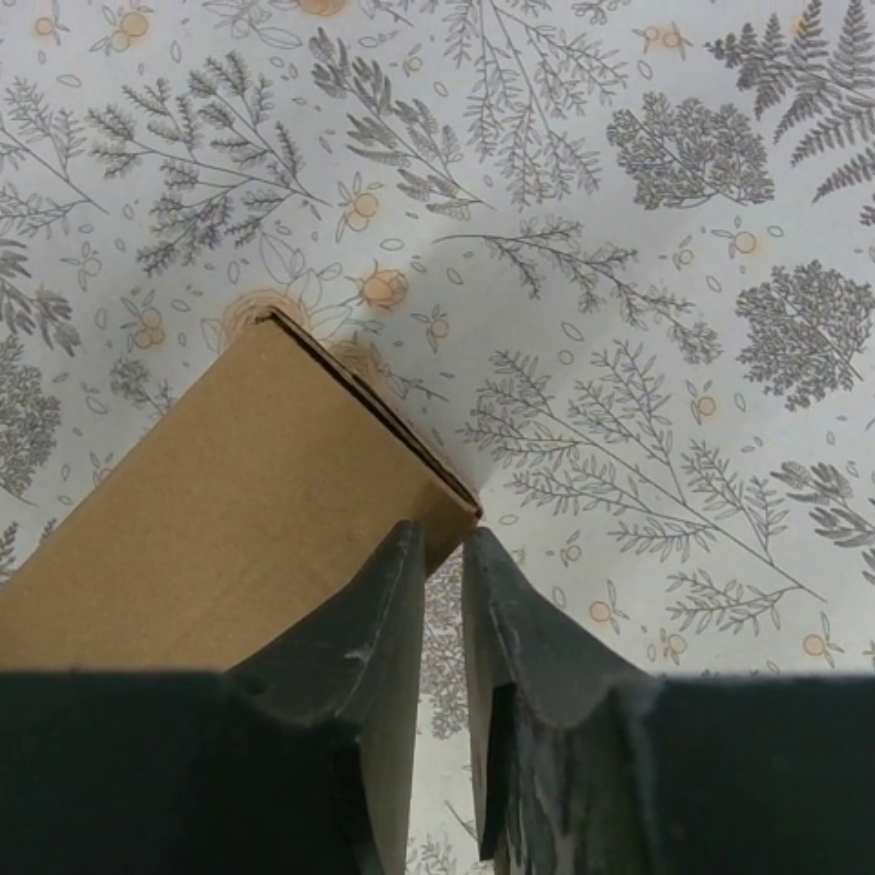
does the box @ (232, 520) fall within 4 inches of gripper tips Yes
